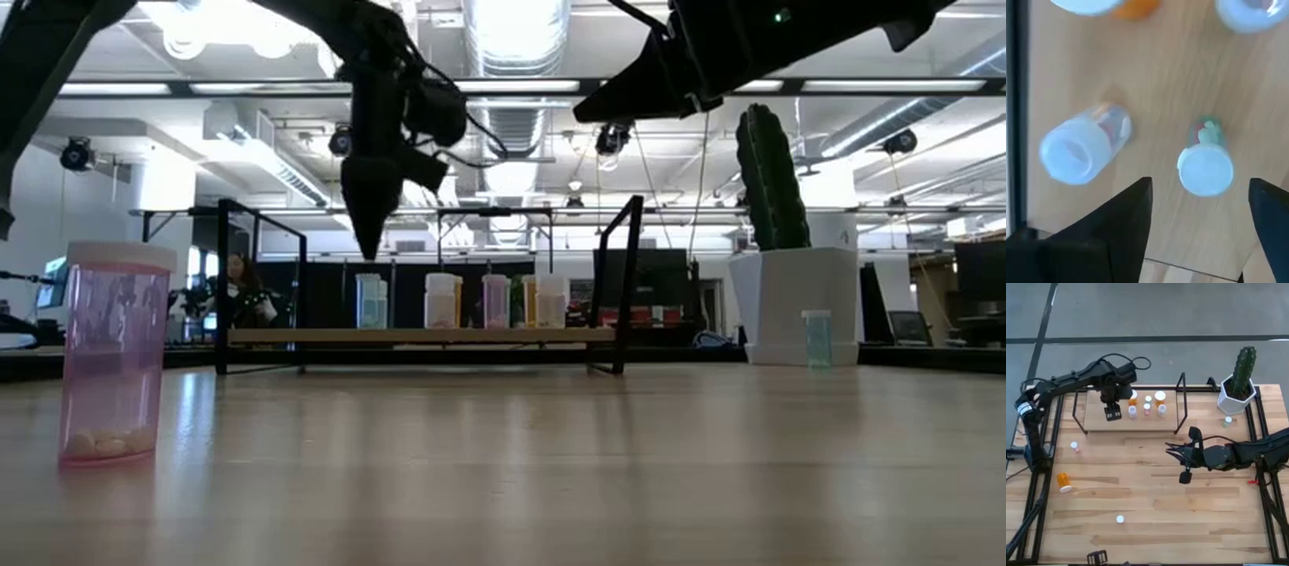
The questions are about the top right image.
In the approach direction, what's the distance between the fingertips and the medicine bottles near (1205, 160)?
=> about 0.6 inches
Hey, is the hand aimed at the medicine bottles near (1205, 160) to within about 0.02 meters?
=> yes
